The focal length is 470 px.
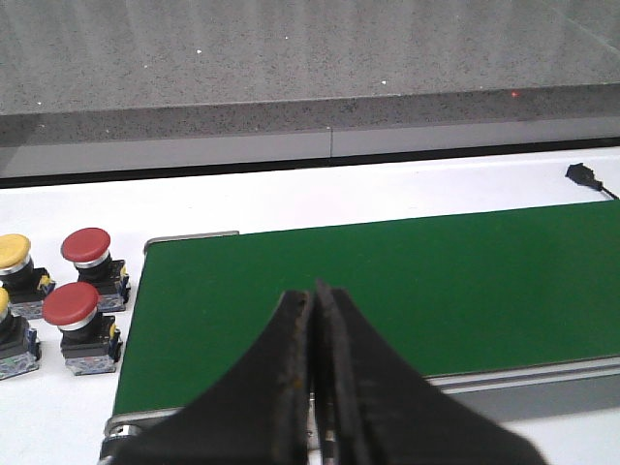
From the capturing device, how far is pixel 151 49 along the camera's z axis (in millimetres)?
646

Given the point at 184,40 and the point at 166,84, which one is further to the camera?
the point at 184,40

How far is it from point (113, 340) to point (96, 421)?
0.058 meters

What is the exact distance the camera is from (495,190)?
1.819 feet

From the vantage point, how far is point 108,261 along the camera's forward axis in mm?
405

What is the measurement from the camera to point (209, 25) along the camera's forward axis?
0.716 meters

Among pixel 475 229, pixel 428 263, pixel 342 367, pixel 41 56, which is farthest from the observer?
pixel 41 56

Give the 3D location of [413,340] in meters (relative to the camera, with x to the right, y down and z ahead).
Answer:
(0.069, 0.087, 0.321)

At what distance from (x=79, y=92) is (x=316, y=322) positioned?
53.6 centimetres

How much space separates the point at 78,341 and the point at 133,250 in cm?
14.3

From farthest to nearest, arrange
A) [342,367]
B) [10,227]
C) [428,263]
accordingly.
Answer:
[10,227]
[428,263]
[342,367]

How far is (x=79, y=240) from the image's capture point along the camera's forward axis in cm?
39.2

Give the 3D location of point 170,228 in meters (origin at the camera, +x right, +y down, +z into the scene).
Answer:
(-0.151, 0.019, 0.514)

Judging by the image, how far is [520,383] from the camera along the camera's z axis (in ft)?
1.020

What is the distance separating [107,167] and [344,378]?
566mm

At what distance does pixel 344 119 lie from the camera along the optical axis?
0.554 metres

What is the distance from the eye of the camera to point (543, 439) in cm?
33.4

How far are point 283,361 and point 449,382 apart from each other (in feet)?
0.832

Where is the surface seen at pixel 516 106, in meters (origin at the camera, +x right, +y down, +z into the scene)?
(0.241, -0.123, 0.561)

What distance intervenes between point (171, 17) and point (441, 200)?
50.8 cm

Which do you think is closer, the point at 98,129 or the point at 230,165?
the point at 98,129

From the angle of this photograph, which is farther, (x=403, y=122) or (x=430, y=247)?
(x=403, y=122)

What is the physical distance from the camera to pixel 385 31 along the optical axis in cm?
68.8
